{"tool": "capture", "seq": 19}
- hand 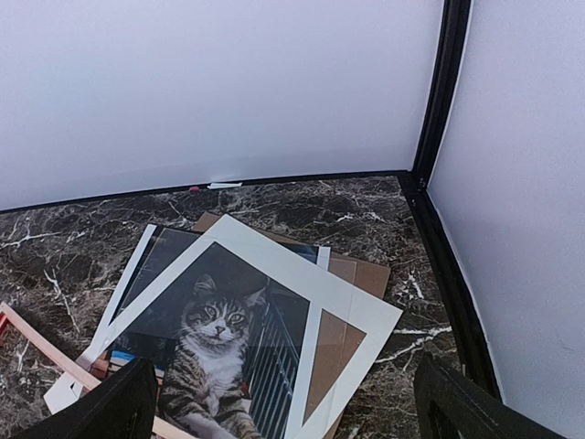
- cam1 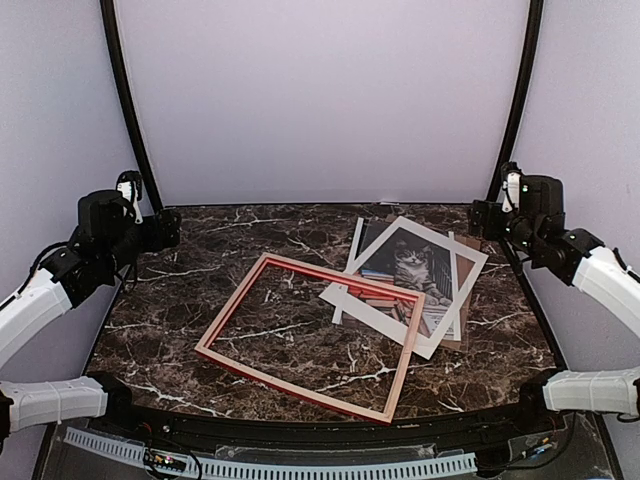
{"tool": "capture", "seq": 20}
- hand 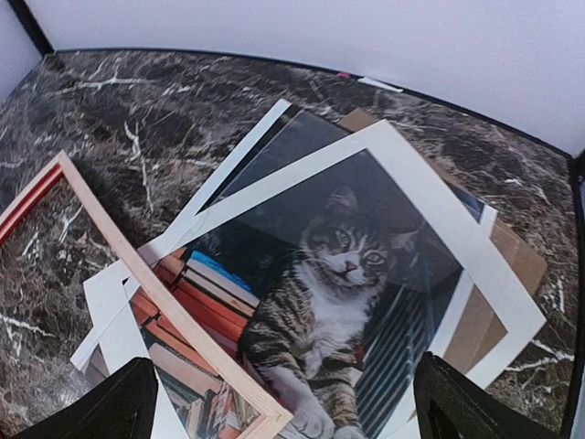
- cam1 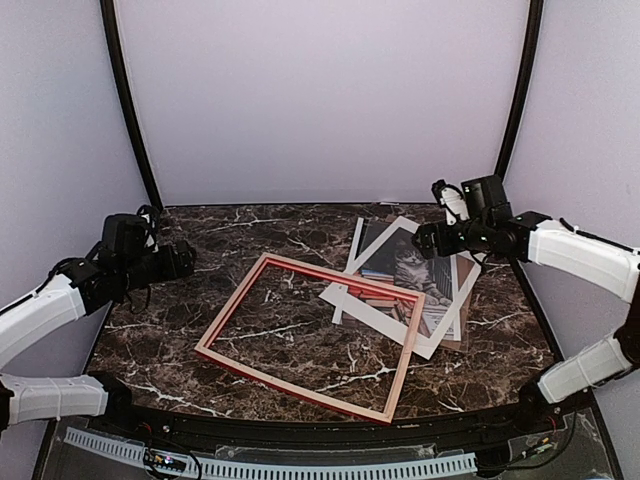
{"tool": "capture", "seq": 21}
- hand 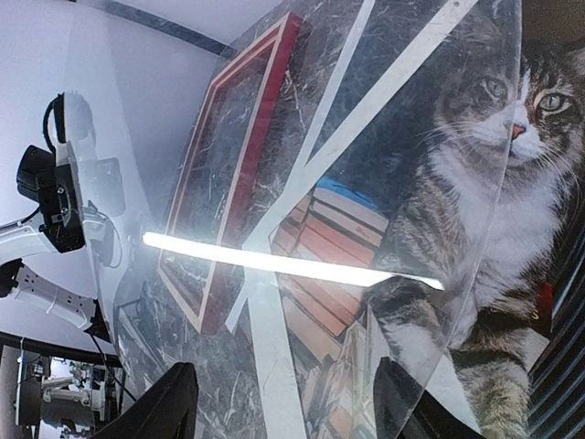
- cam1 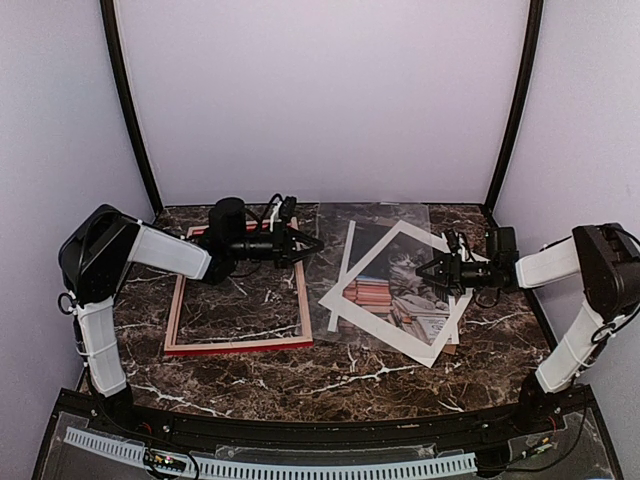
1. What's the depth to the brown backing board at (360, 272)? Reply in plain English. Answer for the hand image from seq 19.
The camera's distance to the brown backing board at (360, 272) comes out to 40.8cm.
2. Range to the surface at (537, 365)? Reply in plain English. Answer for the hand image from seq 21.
Judging by eye, the surface at (537, 365) is 8.8cm from the camera.
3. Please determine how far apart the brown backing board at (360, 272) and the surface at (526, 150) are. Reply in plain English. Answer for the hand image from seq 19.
Measured point to point, the brown backing board at (360, 272) and the surface at (526, 150) are 26.6cm apart.
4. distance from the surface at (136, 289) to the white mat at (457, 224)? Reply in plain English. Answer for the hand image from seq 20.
The vector from the surface at (136, 289) to the white mat at (457, 224) has a length of 33.9cm.
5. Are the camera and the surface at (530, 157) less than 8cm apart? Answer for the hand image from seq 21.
No
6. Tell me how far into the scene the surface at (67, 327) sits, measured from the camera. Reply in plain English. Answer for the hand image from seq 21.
The camera is separated from the surface at (67, 327) by 74.2cm.
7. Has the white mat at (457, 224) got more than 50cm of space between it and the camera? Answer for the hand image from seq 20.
No
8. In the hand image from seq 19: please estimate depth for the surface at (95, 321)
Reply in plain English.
The camera sees the surface at (95, 321) at a depth of 38.1cm.
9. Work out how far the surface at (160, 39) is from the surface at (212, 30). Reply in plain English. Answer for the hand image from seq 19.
Measured in 3D, the distance from the surface at (160, 39) to the surface at (212, 30) is 7.8cm.
